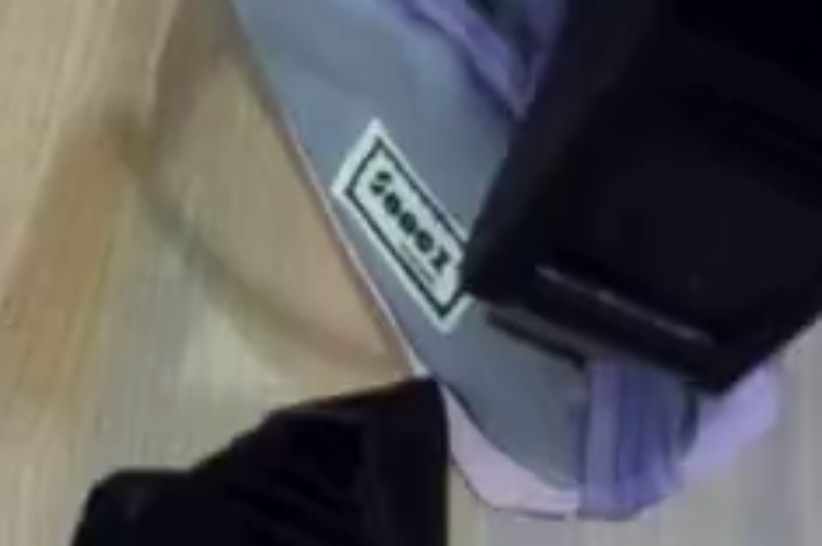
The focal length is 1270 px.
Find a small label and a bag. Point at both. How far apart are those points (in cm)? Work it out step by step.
Small label: pixel (386, 194), depth ≈ 24.9 cm
Bag: pixel (393, 68), depth ≈ 23.2 cm
Offset in the image plane ≈ 2.1 cm
Depth offset = 24.9 − 23.2 = 1.7 cm
Total distance = √(offset in the image plane² + depth offset²) = √(2.1² + 1.7²) = 2.7 cm
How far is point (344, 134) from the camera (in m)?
0.253
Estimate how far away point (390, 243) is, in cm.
25.3
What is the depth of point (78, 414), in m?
0.284
